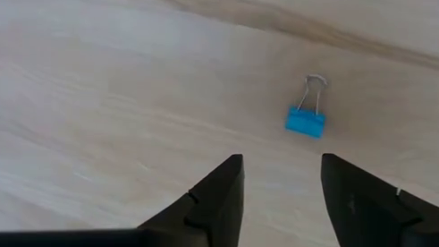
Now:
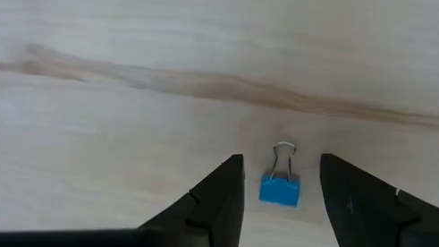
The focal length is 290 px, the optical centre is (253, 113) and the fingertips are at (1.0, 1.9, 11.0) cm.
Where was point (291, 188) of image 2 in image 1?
[316, 120]
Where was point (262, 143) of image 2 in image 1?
[294, 75]
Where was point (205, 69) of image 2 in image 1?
out of view
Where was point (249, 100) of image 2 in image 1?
[288, 32]
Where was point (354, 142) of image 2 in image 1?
[382, 82]
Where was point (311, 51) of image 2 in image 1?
out of view
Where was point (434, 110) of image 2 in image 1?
out of view
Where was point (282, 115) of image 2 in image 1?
[317, 50]
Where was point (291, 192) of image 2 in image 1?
[317, 125]
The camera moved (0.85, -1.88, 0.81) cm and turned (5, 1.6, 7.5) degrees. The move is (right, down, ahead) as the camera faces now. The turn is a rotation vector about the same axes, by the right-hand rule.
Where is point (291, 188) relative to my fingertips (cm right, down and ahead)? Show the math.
Match in image 1: (316, 120)
Lens distortion: small
Corrected for the turn = (316, 120) rotated by (-5, -1.6, -7.5) degrees = (310, 137)
Shift in y = 137 - 188 = -51 px
Pixels from centre = 137 - 113 = 24 px
Depth = (focal length · move down - pixels from centre · move ahead) / shift = (290 · (-1.88) - 24 · 0.81) / (-51) = (-545.2 - 19.44) / (-51) = -564.64 / (-51) = 11.1 cm
Right of the camera = (x - centre x) · depth / focal length = (291 - 253) · 11.1 / 290 = 1.5 cm
Down from the camera = (y - centre y) · depth / focal length = (188 - 113) · 11.1 / 290 = 2.9 cm
From the fingertips = (right, down, depth) - fingertips = (1.5, 2.9, 11.1) - (1.0, 1.9, 11.0) = (0.5, 1.0, 0.1) cm
If I closed now, would that point be between the fingertips? yes
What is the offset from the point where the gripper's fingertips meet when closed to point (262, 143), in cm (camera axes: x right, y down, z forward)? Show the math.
Match in image 1: (294, 75)
Lens distortion: small
Corrected for the turn = (294, 75) rotated by (-5, -1.6, -7.5) degrees = (282, 96)
Shift in y = 96 - 143 = -47 px
Pixels from centre = 96 - 113 = -17 px
Depth = (focal length · move down - pixels from centre · move ahead) / shift = (290 · (-1.88) - (-17) · 0.81) / (-47) = (-545.2 - (-13.77)) / (-47) = -531.43 / (-47) = 11.3 cm
Right of the camera = (x - centre x) · depth / focal length = (262 - 253) · 11.3 / 290 = 0.4 cm
Down from the camera = (y - centre y) · depth / focal length = (143 - 113) · 11.3 / 290 = 1.2 cm
From the fingertips = (right, down, depth) - fingertips = (0.4, 1.2, 11.3) - (1.0, 1.9, 11.0) = (-0.6, -0.7, 0.3) cm
If I closed now, would that point be between the fingertips? maybe
